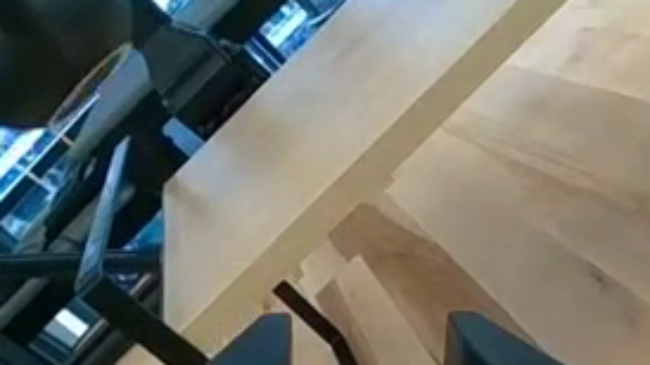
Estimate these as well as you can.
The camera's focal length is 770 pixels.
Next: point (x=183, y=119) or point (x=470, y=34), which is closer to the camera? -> point (x=470, y=34)
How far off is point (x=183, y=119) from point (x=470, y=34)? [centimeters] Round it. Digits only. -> 50
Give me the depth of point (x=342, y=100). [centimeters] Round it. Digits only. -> 30
